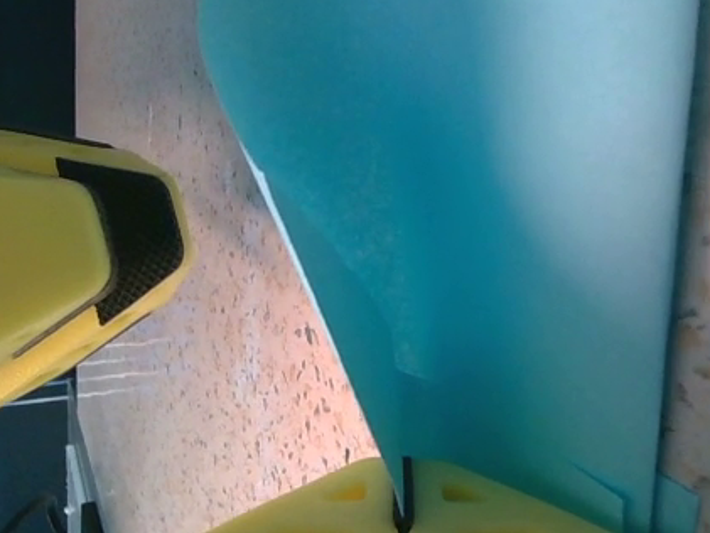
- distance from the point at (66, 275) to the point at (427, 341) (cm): 5.0
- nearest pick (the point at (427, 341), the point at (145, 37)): point at (427, 341)
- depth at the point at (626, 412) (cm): 7.1
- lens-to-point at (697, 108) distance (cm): 6.4
